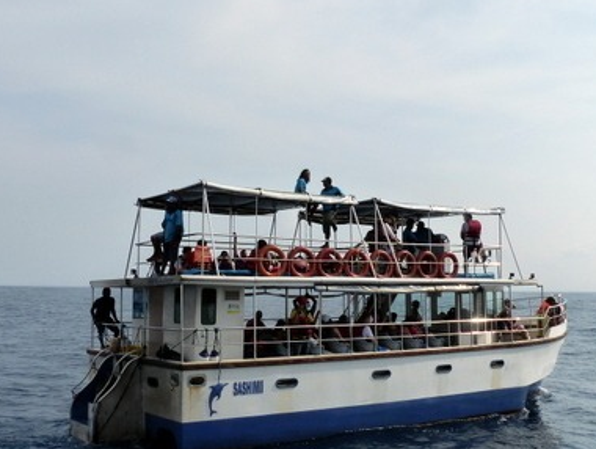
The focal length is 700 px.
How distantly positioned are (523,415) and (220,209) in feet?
38.0

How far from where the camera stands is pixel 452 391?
1963 centimetres

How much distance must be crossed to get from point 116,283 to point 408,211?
823cm

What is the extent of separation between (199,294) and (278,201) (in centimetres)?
344

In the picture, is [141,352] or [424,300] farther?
[424,300]

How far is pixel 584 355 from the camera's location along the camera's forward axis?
42.3 meters

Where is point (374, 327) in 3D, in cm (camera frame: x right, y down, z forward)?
(215, 290, 1956)

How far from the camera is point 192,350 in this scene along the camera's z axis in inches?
657

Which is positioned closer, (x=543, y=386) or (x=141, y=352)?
(x=141, y=352)

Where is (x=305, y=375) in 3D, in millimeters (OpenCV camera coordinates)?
(183, 3723, 17148)

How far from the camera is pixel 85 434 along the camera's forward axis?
17957 mm

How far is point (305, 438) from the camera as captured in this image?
17.5m

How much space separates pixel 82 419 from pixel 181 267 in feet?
16.1

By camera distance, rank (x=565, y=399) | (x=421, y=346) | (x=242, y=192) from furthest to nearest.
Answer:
(x=565, y=399)
(x=421, y=346)
(x=242, y=192)

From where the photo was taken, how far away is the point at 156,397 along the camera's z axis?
1696 centimetres

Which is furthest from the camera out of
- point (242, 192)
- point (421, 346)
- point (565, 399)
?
point (565, 399)

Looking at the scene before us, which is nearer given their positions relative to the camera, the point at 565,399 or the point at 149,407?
the point at 149,407

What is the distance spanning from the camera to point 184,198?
18.7m

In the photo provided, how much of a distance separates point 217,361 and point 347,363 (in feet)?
11.4

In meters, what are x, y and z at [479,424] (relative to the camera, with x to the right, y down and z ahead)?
(5.39, 5.96, 20.40)

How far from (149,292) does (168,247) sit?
70.9 inches

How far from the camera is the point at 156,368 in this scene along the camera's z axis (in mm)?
16807

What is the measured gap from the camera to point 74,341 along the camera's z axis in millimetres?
52849
